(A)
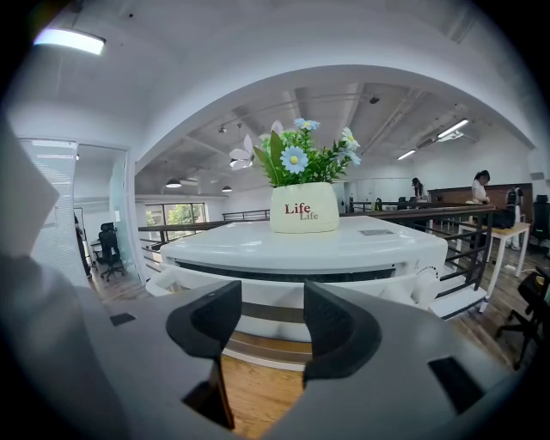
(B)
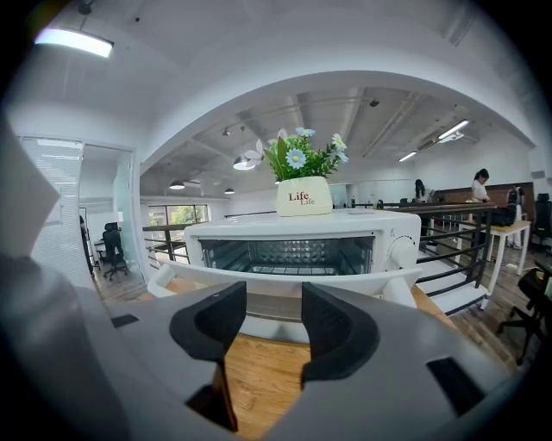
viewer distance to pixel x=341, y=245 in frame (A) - 13.7 centimeters
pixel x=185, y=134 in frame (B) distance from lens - 151.1 centimeters
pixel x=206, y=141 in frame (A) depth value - 340.5 centimeters
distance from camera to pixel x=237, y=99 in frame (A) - 108.7 centimeters
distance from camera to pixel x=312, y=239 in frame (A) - 17.0 centimeters
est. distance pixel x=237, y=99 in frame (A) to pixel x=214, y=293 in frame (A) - 171.5 centimeters
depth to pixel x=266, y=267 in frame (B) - 46.4 centimeters
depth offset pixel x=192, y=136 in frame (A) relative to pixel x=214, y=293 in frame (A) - 292.7 centimeters
